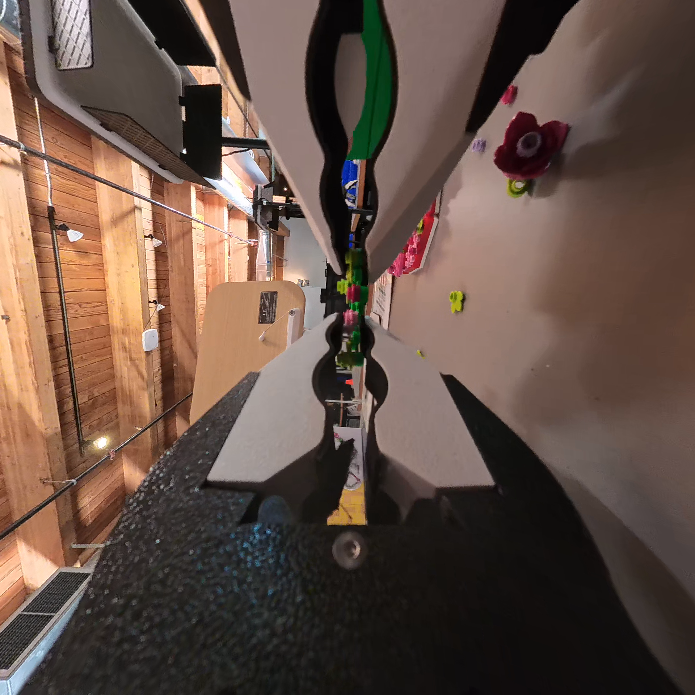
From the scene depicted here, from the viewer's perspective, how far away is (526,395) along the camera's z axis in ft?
0.382

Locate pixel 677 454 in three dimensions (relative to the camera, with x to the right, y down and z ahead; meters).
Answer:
(0.073, 0.024, 0.065)

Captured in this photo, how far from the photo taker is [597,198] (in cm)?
9.0

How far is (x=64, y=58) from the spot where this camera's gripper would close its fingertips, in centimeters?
47.2

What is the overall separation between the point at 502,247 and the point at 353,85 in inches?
3.69

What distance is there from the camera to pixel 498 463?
68 mm

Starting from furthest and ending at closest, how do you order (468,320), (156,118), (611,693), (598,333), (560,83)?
(156,118) > (468,320) > (560,83) > (598,333) > (611,693)

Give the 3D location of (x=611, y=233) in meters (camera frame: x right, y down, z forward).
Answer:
(0.077, -0.033, 0.085)

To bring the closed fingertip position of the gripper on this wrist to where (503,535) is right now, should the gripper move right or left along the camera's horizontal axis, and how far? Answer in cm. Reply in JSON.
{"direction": "right", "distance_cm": 2.9}

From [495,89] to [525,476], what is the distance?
8.7 centimetres

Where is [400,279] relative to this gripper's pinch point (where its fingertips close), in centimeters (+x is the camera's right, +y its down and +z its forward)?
(6.8, -7.3, 22.7)

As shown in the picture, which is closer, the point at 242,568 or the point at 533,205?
the point at 242,568

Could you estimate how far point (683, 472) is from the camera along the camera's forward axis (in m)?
0.063

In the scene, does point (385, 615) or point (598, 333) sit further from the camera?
point (598, 333)

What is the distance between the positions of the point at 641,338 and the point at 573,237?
0.043 m

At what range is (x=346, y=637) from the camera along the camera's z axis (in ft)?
0.134

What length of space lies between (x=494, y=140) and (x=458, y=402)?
154 millimetres

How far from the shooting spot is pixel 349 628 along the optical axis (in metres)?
0.041

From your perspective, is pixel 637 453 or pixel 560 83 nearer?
pixel 637 453

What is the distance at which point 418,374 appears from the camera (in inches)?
3.75

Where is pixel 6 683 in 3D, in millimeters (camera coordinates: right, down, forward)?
(-1958, 1933, 1675)

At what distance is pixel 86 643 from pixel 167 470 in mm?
28

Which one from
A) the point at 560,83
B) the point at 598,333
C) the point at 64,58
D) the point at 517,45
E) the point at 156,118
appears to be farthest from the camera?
the point at 156,118

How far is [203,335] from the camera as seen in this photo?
64.3 cm

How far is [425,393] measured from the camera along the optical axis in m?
0.088

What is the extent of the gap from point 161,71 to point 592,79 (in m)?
0.711

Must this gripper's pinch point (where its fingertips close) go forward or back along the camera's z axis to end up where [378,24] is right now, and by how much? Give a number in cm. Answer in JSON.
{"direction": "forward", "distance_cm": 14.8}
